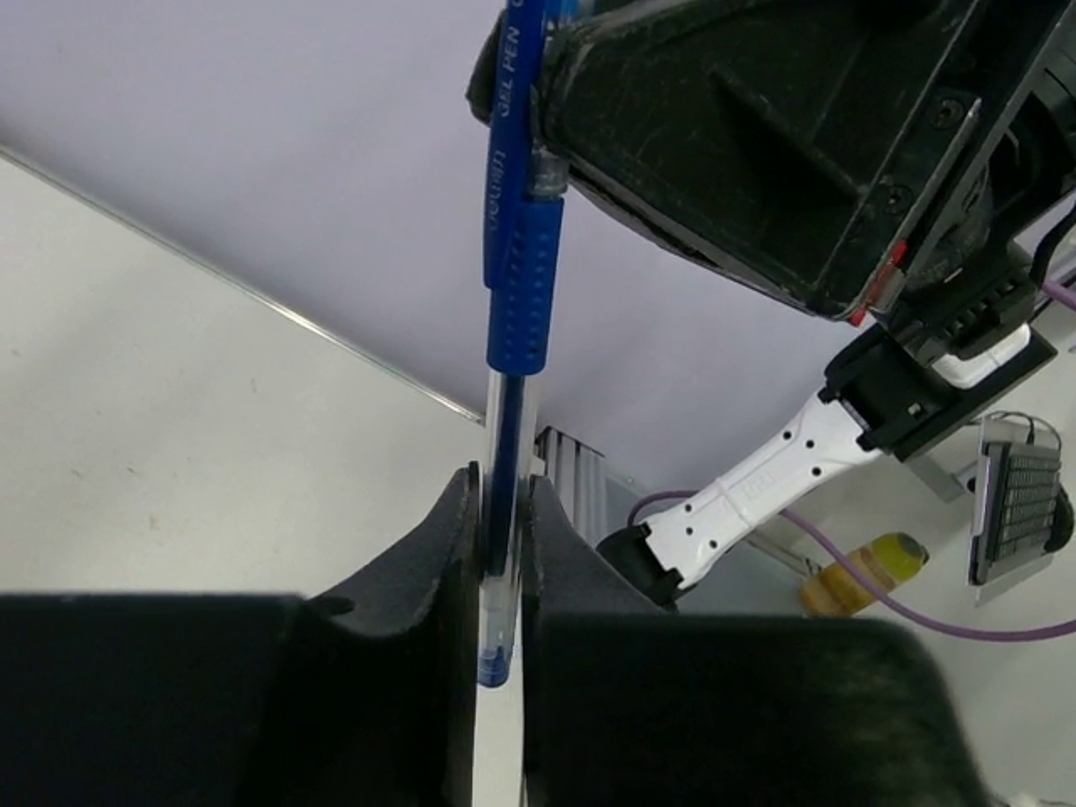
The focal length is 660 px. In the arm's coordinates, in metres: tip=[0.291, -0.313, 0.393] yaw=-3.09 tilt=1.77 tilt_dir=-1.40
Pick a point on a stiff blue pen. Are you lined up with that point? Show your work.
Stiff blue pen: pixel (525, 177)
Spot straight below the gripper: (509, 486)
Offset right in the image ≈ -0.036 m (measured parallel to the ground, though from here the point appears right of the landing spot)
Offset up in the image ≈ -0.012 m (measured parallel to the ground, though from here the point appears above the landing spot)
Image right, in the arm's axes = (cos(yaw), sin(yaw)) = (cos(-3.09), sin(-3.09)) = (-0.999, -0.052)
Image up, in the arm's axes = (-sin(yaw), cos(yaw)) = (0.052, -0.999)
Move = offset right × image right + offset up × image up = -0.036 × (-0.999, -0.052) + (-0.012) × (0.052, -0.999) = (0.035, 0.014) m
Target = tip + move = (0.291, -0.313) + (0.035, 0.014) = (0.326, -0.299) m
Distance to move = √(0.035² + 0.014²) = 0.038 m
Lined up (within 0.02 m)? 0.038 ≥ 0.02, so no
